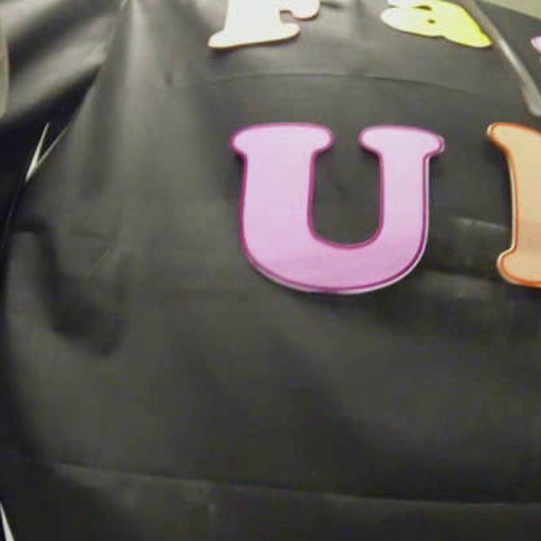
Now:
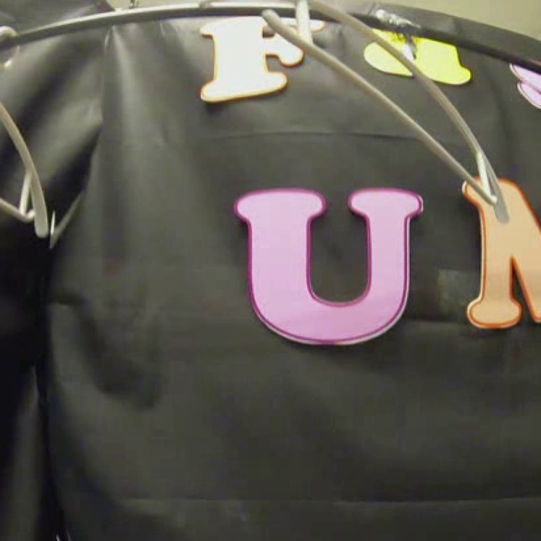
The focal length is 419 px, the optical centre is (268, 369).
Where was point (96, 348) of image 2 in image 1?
[55, 284]
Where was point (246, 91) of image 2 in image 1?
[256, 38]
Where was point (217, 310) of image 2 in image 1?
[201, 249]
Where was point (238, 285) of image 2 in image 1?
[228, 223]
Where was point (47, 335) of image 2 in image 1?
[5, 266]
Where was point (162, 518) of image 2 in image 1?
[106, 494]
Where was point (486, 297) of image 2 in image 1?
[519, 248]
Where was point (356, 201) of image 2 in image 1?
[368, 137]
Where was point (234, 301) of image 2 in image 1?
[222, 240]
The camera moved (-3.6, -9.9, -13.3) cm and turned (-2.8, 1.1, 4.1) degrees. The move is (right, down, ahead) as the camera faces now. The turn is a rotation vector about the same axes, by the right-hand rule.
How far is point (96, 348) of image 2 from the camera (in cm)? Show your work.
Match in image 1: (55, 284)
Lens distortion: too large to triangulate
Depth ≈ 64.2 cm
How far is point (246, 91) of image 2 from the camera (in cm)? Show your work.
Match in image 1: (256, 38)
Lens distortion: too large to triangulate
Depth ≈ 61.6 cm
